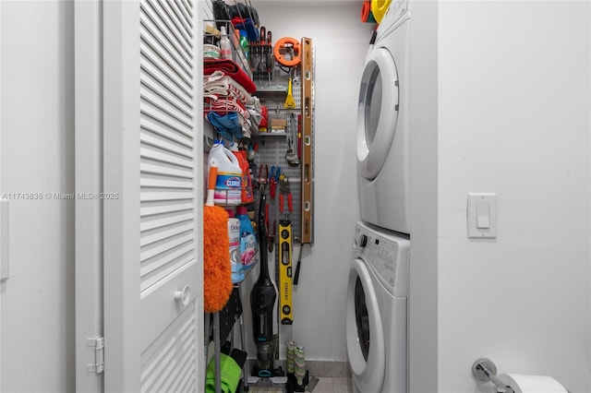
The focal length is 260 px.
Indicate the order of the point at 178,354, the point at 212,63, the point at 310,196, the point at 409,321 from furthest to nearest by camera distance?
the point at 310,196 → the point at 212,63 → the point at 409,321 → the point at 178,354

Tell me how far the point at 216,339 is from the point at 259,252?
0.67 meters

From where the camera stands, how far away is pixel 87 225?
0.46m

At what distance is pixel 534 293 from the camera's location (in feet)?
2.36

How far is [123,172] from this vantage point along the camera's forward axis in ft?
1.52

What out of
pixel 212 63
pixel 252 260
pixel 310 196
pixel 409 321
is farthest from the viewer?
pixel 310 196

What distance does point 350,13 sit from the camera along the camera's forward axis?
5.89ft

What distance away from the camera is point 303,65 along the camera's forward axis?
165 cm

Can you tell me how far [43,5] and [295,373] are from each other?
1938mm

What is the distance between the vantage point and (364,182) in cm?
142

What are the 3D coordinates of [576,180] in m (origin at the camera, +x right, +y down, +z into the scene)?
(0.78, -0.04, 0.71)

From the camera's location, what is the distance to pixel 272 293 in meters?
1.60

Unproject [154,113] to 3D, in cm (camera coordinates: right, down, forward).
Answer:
(-32, -19, 58)

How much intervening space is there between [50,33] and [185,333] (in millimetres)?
768

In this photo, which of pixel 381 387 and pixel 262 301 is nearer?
pixel 381 387

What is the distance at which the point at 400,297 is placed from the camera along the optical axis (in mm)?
897

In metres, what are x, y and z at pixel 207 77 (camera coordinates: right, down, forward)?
(-0.36, -0.48, 1.04)

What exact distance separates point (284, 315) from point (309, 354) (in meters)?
0.40

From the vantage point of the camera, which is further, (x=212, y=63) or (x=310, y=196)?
(x=310, y=196)

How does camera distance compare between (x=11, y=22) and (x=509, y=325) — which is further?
(x=509, y=325)

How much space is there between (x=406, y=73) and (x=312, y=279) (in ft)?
4.58

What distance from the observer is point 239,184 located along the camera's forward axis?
1128 millimetres

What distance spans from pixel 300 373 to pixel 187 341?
1.14 m
